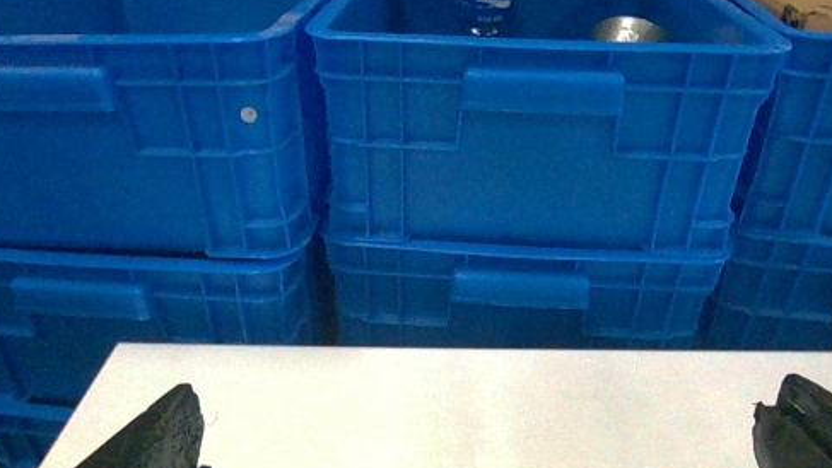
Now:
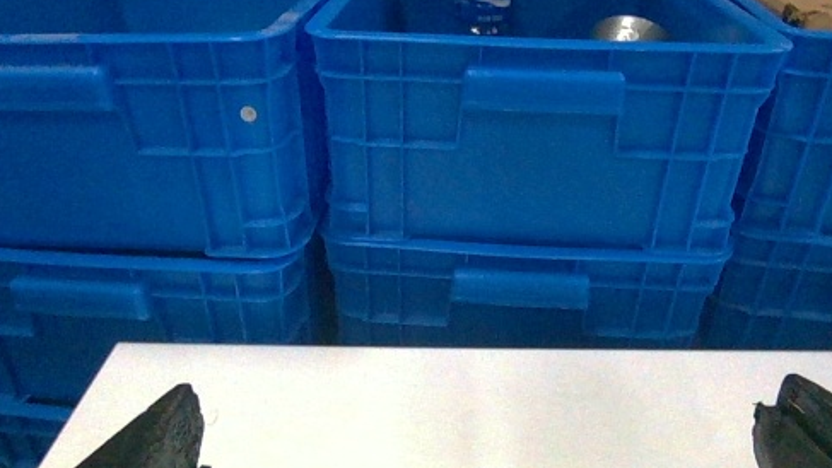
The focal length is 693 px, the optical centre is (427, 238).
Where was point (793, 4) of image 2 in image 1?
[792, 5]
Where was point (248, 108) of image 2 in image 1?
[248, 109]
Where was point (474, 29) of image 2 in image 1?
[474, 30]
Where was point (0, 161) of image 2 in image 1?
[2, 162]
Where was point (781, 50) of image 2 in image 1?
[780, 51]
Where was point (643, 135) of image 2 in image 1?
[642, 136]
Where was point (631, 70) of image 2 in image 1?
[630, 71]
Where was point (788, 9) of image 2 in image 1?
[787, 10]
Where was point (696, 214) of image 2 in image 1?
[695, 215]
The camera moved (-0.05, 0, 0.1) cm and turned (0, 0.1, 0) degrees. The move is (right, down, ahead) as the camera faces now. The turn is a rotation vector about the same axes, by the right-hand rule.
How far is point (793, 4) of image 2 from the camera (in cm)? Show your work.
Match in image 1: (792, 5)
Lens distortion: small
Corrected for the turn = (792, 5) rotated by (0, -0.1, 0) degrees = (790, 5)
Shift in x = 790 − 793 = -3 px, too small to triangulate
Estimated depth ≈ 51.7 cm
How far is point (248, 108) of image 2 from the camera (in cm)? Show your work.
Match in image 1: (248, 109)
Lens distortion: small
Corrected for the turn = (248, 109) rotated by (0, -0.1, 0) degrees = (247, 109)
Shift in x = 247 − 248 = -1 px, too small to triangulate
Estimated depth ≈ 43.6 cm
